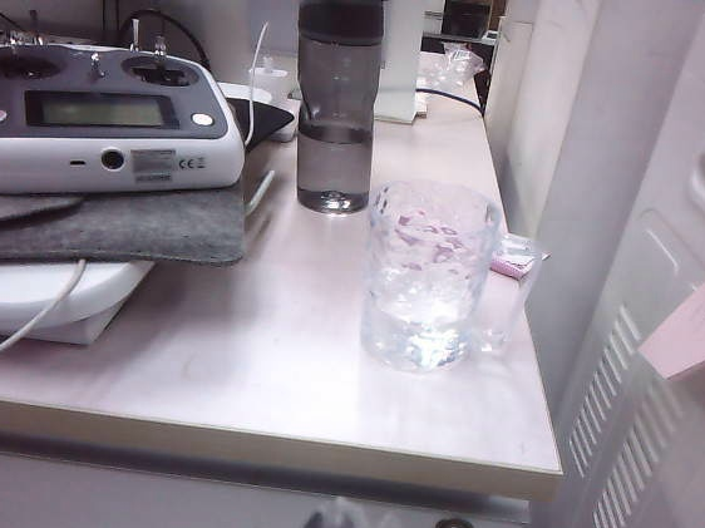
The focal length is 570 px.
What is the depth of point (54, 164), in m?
0.334
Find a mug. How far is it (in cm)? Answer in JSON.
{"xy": [427, 276], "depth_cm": 31.6}
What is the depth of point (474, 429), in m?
0.322
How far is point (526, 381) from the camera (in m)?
0.358
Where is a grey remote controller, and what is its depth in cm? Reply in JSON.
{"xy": [95, 119], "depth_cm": 35.5}
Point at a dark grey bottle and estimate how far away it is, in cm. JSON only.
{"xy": [339, 107], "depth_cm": 49.0}
